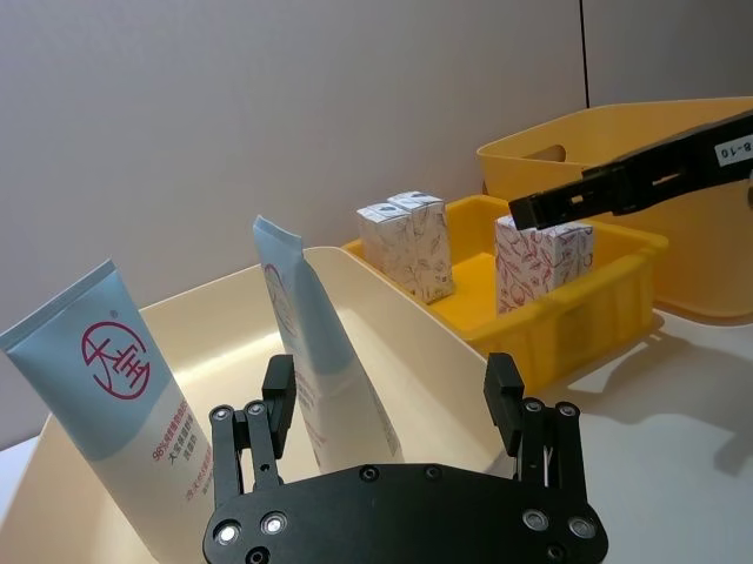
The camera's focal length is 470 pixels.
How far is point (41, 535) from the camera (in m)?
0.24
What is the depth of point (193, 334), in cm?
45.6
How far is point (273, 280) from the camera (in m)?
0.21
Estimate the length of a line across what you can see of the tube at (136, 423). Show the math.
Actual size ≈ 5.5 cm
Endpoints: (86, 459), (181, 392)
Size in pixels = √((181 − 86)² + (459 − 392)²) = 116 px
